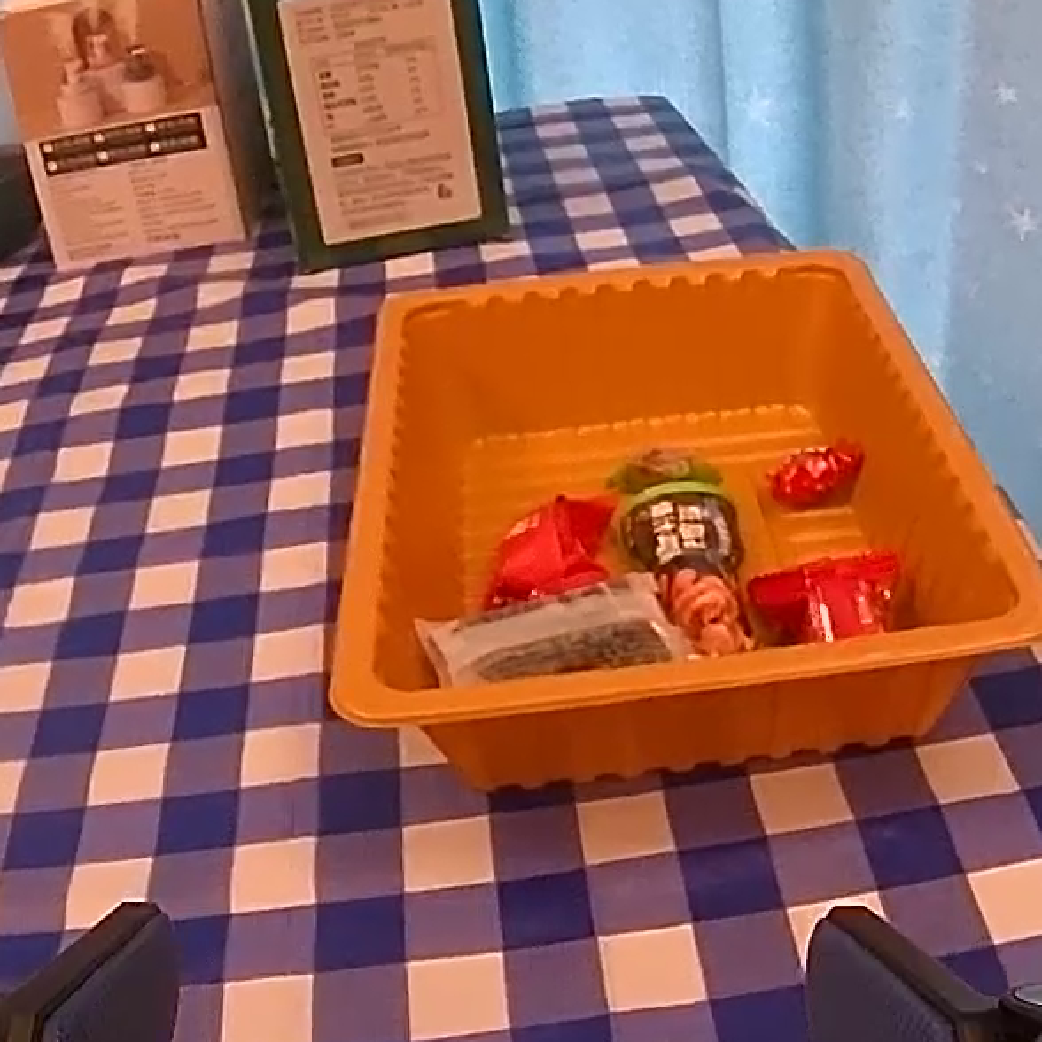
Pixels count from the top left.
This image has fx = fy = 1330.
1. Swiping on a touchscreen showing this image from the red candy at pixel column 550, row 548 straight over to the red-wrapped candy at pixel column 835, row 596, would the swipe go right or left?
right
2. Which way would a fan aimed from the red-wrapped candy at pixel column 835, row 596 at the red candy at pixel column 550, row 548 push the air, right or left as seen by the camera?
left
